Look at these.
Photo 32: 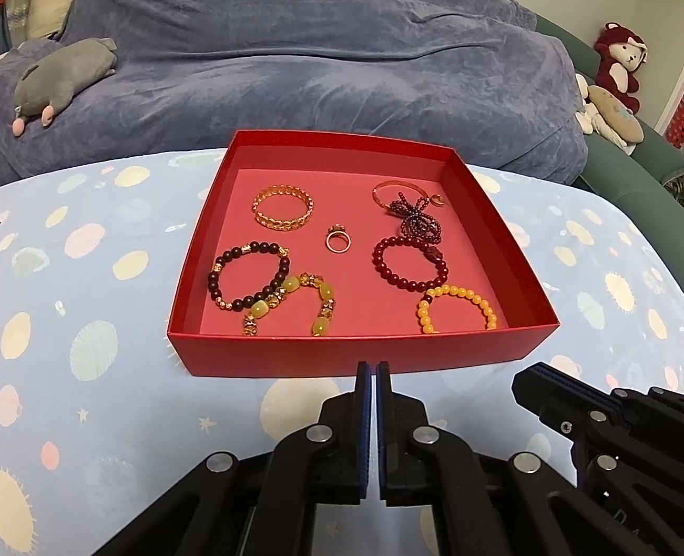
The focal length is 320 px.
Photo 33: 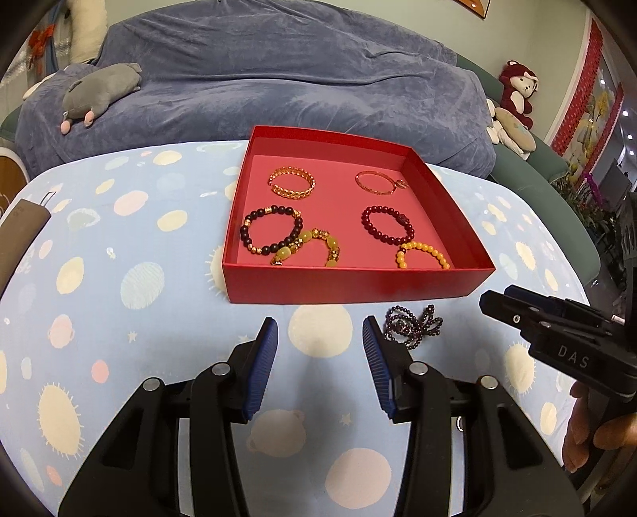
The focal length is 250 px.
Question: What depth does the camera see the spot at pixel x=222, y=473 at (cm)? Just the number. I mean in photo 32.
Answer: 6.3

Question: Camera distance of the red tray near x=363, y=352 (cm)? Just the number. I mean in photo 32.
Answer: 17.2

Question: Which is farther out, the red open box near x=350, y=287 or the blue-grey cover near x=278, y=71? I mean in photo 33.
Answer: blue-grey cover

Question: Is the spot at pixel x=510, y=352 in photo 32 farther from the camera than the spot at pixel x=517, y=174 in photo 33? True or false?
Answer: false

